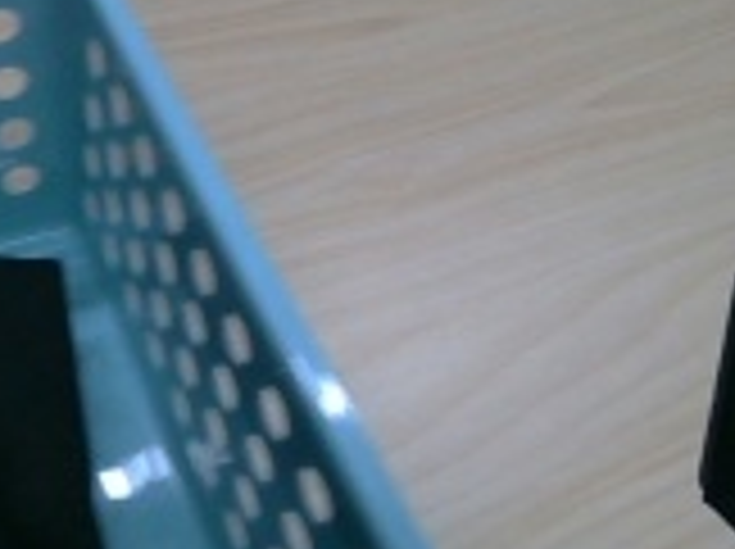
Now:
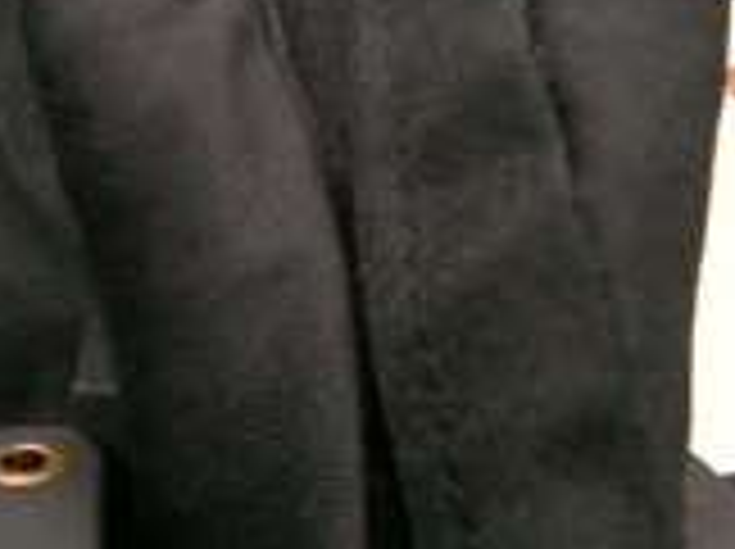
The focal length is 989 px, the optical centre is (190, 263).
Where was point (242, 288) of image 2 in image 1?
moved
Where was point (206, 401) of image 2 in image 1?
moved
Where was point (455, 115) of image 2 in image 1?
moved
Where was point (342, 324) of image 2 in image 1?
moved
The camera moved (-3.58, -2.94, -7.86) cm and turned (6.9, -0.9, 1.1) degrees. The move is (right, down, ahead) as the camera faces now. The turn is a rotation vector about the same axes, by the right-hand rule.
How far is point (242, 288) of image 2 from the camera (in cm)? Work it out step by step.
Same point in image 1: it moved, so can't triangulate
Depth ≈ 6.7 cm
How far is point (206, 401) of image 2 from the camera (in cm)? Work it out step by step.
Same point in image 1: it moved, so can't triangulate
Depth ≈ 6.8 cm
